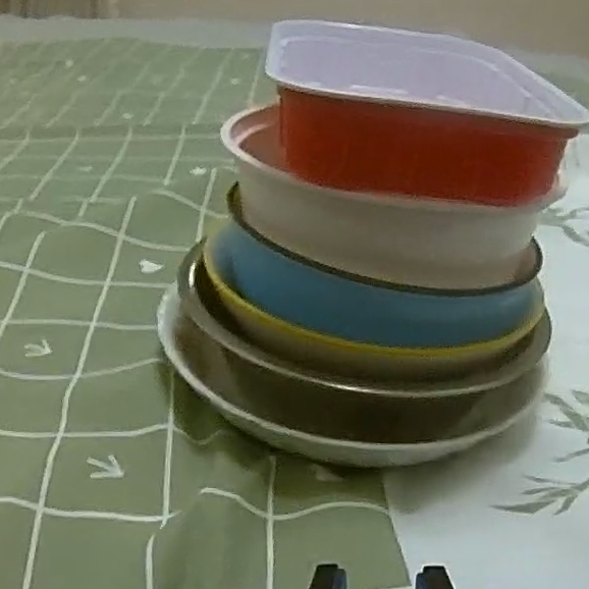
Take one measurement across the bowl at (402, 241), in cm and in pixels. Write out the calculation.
Real size ≈ 12.0 cm
Opposite edges: (237, 168), (526, 250)
Apparent size = √((526 − 237)² + (250 − 168)²) = 300 px
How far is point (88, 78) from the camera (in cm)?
87.9
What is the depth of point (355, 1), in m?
2.18
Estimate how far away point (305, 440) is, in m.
0.30
